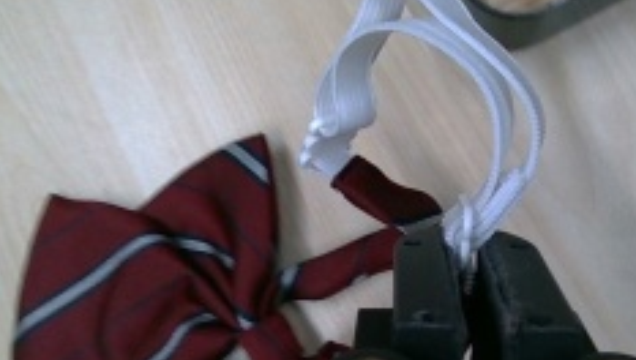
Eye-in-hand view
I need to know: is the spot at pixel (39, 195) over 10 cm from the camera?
yes

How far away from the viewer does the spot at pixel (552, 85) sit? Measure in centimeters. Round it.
about 19 cm

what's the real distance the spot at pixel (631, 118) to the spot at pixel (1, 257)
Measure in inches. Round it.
about 9 in

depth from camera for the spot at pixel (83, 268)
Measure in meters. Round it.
about 0.21 m

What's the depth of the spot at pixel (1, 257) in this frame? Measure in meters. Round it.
about 0.22 m

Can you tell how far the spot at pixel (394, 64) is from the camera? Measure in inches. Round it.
about 8 in

